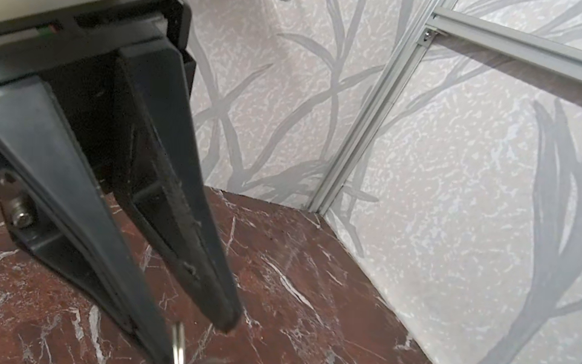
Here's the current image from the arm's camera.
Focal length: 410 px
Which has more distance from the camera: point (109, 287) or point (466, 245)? point (466, 245)
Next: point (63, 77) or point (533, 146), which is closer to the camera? point (63, 77)
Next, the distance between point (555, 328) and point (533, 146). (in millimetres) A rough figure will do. around 217 mm
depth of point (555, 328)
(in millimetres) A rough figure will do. around 598 mm
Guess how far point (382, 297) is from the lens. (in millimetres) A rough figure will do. around 736 mm
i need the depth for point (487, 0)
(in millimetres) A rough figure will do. around 755 mm
